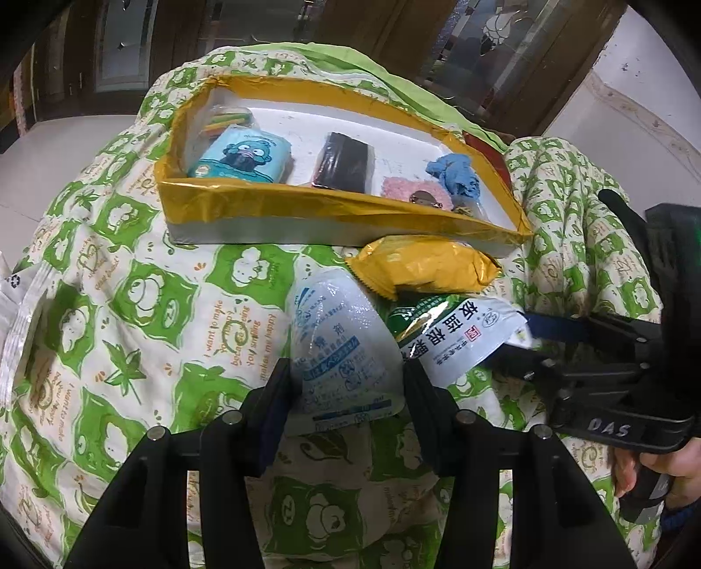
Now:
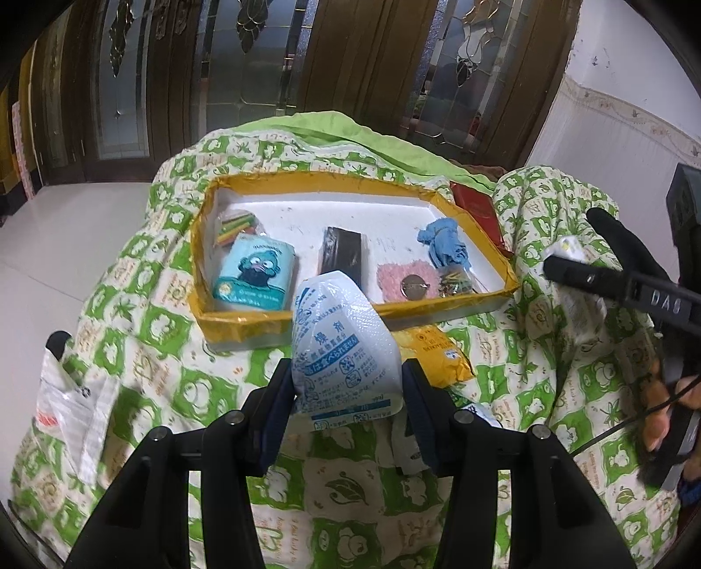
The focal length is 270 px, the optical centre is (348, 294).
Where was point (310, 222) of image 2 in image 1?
[312, 132]
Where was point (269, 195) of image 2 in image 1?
[270, 101]
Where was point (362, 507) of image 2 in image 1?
[342, 467]
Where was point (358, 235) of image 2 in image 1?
[365, 145]
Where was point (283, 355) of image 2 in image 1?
[259, 254]
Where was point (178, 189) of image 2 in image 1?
[172, 97]
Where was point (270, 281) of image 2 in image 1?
[257, 168]
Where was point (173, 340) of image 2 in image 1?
[131, 229]
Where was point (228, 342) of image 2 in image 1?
[193, 224]
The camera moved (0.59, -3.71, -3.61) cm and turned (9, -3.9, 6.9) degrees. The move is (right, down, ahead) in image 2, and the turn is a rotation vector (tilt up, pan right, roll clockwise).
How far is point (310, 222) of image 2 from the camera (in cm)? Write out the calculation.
In image 1: (312, 132)
Lens distortion: too large to triangulate
Depth by eye ≈ 28.3 cm
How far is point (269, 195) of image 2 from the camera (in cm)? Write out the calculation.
In image 1: (270, 101)
Lens distortion: too large to triangulate
Depth by eye ≈ 28.4 cm
